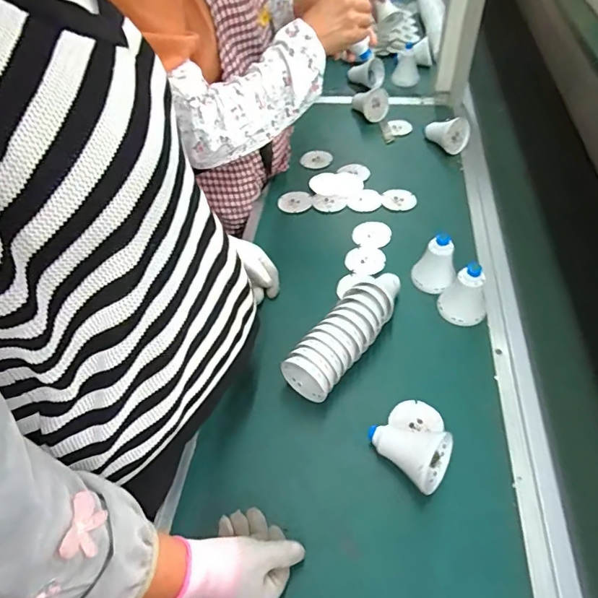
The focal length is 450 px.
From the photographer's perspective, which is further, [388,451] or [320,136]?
[320,136]

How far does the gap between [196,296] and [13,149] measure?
0.623 feet

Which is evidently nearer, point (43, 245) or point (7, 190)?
point (7, 190)

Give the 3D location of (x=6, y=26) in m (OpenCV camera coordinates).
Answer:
(-0.150, -0.140, 0.231)

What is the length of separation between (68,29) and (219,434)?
1.427ft

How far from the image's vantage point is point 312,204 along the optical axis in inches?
31.82

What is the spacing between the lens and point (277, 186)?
0.84 m

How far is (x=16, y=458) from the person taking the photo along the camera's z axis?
27.6 centimetres

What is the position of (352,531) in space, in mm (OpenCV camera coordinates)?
(56, 243, 472)

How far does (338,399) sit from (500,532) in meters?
0.22

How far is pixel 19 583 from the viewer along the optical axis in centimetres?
26.4

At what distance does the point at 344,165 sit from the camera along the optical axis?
0.88m

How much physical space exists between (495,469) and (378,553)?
0.16 metres

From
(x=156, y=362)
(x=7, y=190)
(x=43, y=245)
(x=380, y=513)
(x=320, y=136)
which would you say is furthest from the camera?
(x=320, y=136)

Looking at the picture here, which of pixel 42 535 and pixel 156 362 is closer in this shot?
pixel 42 535

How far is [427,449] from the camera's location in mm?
465

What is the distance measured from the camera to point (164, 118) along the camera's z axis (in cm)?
33.1

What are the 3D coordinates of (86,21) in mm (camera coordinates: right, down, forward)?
(-136, -177, 288)

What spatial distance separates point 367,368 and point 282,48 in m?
0.44

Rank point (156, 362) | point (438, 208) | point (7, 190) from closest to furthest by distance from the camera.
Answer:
point (7, 190) < point (156, 362) < point (438, 208)

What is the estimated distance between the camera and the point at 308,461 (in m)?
0.53

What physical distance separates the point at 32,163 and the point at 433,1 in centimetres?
137.8

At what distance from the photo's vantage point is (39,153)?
0.790 feet
